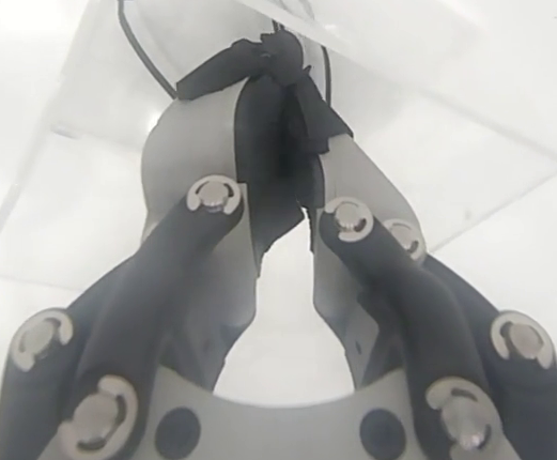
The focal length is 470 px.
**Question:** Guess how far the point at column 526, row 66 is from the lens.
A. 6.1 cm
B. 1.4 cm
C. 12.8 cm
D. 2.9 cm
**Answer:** C

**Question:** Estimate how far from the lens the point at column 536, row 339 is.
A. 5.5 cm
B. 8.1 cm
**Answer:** B

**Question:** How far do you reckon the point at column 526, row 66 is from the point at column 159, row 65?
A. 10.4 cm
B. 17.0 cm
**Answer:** A

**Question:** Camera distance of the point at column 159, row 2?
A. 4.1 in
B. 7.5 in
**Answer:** A

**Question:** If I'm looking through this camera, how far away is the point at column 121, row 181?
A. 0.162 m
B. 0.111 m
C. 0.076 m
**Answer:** A

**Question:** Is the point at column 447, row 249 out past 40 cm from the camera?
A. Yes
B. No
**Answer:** B

